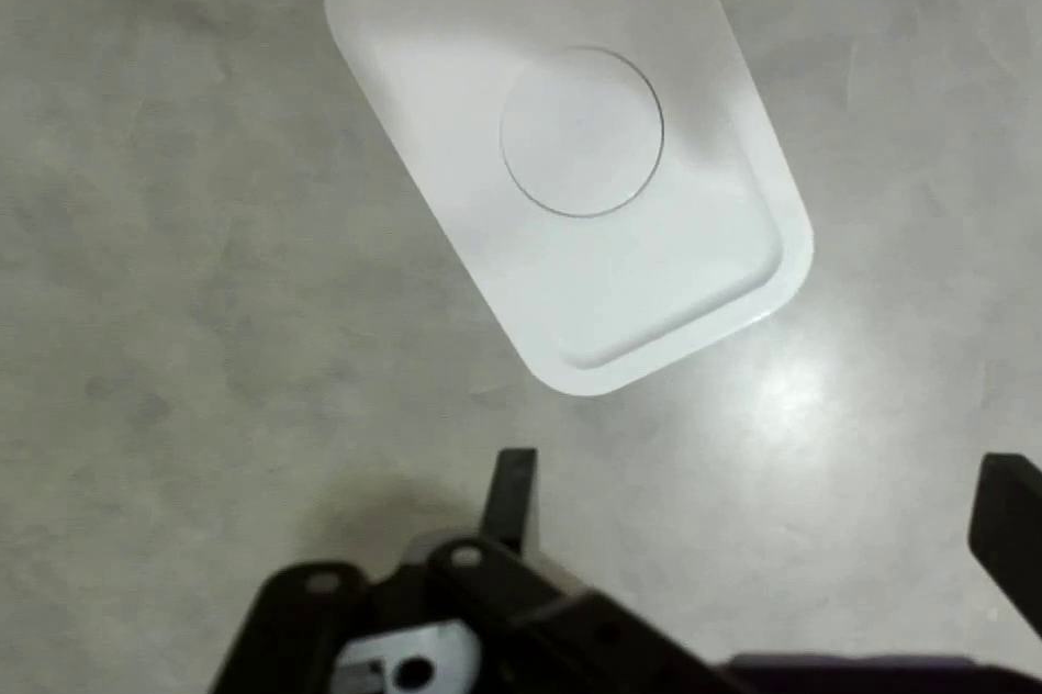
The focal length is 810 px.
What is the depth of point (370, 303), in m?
0.435
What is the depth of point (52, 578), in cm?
49.2
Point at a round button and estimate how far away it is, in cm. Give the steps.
Pixel: (580, 127)
Opposite edges: (581, 47), (581, 216)
Apparent span = 216 - 47 = 169 px
Physical span ≈ 7.9 cm
Depth = focal length * physical span / apparent span = 810 * 7.9 / 169 = 37.9 cm
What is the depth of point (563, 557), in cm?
49.1
